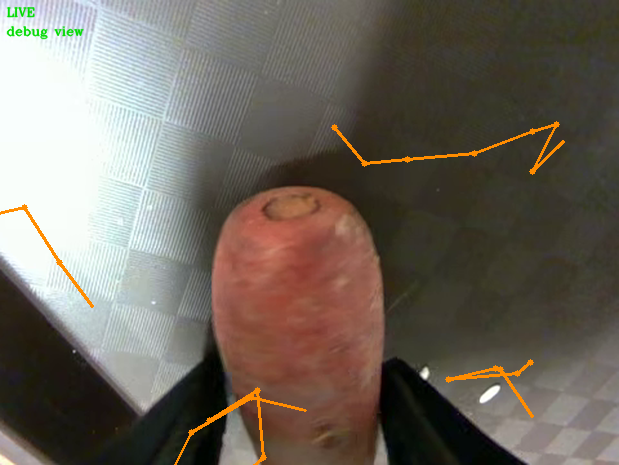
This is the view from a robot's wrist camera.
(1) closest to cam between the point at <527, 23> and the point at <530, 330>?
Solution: the point at <527, 23>
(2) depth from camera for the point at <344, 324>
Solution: about 6.9cm
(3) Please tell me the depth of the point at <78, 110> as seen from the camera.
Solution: about 6.4cm
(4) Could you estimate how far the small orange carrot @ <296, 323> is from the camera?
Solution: about 6.6cm
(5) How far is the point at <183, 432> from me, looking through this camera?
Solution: about 7.1cm
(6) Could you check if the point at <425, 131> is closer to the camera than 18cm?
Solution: yes
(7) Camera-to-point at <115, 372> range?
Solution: about 8.9cm
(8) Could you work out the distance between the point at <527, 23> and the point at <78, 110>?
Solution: about 7.5cm
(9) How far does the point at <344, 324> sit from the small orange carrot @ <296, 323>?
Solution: about 0.8cm
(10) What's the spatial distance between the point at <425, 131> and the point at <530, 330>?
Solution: about 6.4cm
